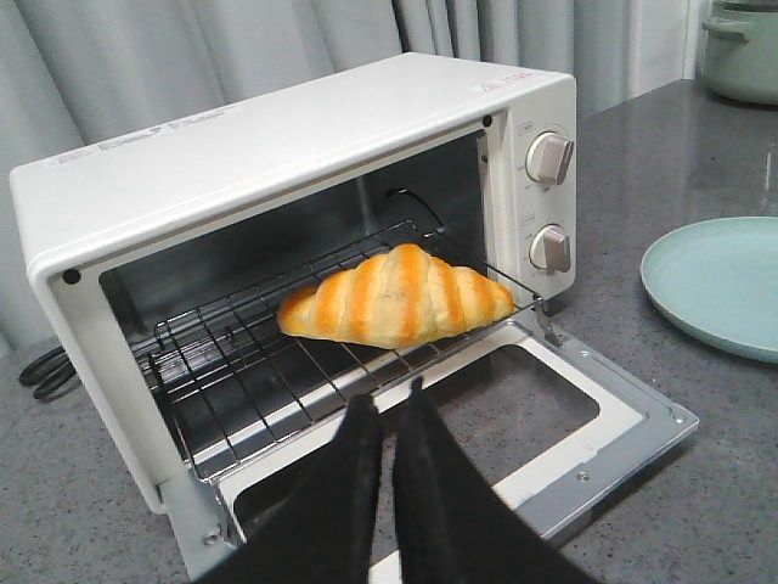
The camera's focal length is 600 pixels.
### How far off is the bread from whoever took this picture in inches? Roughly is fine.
15 inches

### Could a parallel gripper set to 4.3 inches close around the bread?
Yes

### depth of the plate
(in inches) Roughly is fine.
21 inches

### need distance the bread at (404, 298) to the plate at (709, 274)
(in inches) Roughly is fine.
12 inches

